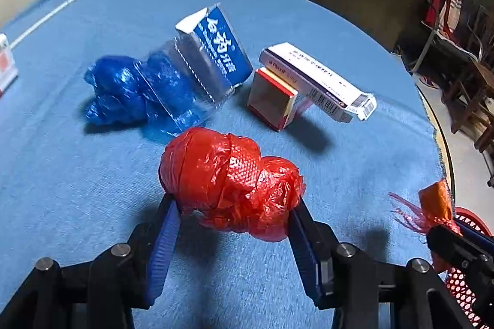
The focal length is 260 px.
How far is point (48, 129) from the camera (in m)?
0.23
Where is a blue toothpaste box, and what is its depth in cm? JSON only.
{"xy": [207, 25], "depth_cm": 24.5}
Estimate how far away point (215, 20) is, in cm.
25.0
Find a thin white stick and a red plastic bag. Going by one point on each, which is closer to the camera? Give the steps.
Thin white stick: pixel (33, 27), depth ≈ 37.1 cm
Red plastic bag: pixel (217, 174), depth ≈ 10.5 cm
Compare the depths: 10.5 < 37.1
Closer: red plastic bag
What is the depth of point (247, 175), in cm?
10.5
